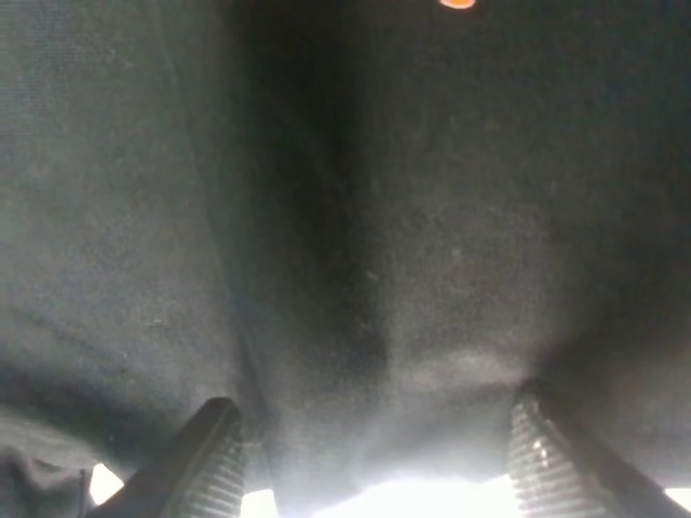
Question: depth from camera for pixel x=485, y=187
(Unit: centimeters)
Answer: 11.0 cm or so.

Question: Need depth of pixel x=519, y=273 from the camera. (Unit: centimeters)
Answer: It's about 11.5 cm away.

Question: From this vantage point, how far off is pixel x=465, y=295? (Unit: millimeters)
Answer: About 117 mm from the camera.

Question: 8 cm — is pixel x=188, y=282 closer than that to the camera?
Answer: No

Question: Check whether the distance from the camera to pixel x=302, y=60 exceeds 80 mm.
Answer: Yes

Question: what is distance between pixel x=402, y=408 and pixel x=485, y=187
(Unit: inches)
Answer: roughly 1.8 in

